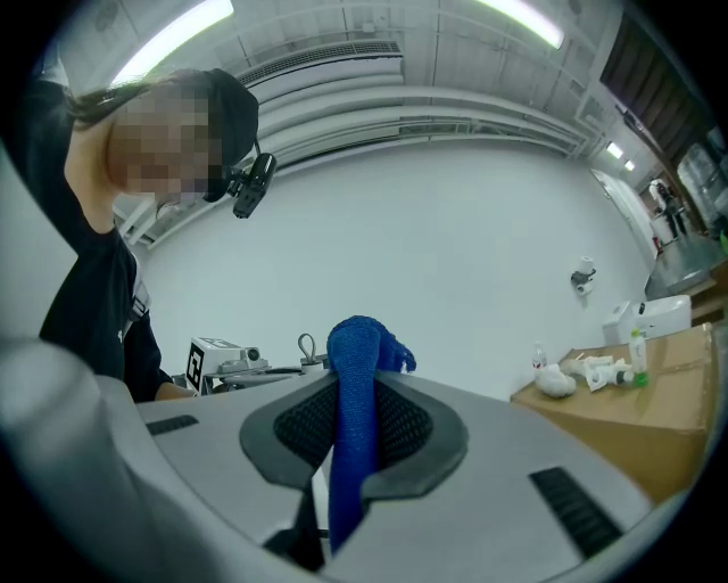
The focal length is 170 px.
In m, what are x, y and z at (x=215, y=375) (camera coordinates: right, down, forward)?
(-0.165, 0.100, 0.148)

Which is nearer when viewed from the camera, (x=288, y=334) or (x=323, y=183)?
(x=288, y=334)

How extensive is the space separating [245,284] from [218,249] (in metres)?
0.500

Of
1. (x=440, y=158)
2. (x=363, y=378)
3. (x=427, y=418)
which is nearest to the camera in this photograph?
(x=427, y=418)

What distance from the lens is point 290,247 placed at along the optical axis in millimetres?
1043

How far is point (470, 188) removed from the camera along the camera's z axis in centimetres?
105.8

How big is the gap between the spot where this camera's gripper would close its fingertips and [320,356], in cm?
66.0

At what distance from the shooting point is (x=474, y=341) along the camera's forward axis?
0.720 m

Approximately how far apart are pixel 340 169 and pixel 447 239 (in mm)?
1031

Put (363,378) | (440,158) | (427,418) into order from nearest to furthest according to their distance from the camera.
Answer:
1. (427,418)
2. (363,378)
3. (440,158)

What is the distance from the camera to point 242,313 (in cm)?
92.8

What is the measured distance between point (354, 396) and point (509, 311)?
3.368 feet

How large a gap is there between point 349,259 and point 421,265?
39.7cm

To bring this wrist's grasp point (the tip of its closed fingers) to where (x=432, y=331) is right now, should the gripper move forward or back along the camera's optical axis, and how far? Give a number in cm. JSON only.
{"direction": "forward", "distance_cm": 65.9}

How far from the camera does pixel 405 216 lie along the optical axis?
101.8cm

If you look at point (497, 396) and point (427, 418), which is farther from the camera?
point (497, 396)

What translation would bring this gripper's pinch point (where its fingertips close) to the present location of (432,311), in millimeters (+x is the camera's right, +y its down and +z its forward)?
(360, 64, 693)

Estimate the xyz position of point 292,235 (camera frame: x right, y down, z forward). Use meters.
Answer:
(-0.450, -0.348, 1.076)

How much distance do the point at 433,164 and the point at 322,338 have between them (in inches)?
60.76

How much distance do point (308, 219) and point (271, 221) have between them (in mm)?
314

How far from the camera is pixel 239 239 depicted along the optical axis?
1138 millimetres

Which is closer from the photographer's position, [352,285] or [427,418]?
[427,418]

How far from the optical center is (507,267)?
2.703ft

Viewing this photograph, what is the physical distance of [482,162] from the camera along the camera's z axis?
45.91 inches

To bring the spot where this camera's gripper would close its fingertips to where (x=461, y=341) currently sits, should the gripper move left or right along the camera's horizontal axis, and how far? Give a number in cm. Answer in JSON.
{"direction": "right", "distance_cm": 48.6}

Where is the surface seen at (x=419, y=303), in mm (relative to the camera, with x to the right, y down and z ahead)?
(290, 79, 823)

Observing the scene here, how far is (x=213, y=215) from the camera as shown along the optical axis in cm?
130.8
